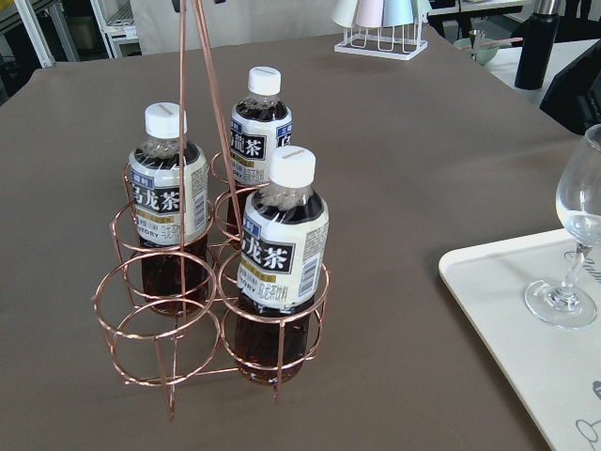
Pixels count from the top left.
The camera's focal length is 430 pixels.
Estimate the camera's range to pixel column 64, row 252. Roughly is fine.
61 cm.

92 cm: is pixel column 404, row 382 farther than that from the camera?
No.

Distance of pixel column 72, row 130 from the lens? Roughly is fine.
94 cm.

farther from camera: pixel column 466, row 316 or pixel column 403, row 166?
Pixel column 403, row 166.

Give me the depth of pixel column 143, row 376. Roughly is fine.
44 cm.

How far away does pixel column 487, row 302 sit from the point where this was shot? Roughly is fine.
48 cm.

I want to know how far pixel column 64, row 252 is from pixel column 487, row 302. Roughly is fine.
56 cm.

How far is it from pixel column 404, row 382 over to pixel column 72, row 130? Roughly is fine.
87 cm.

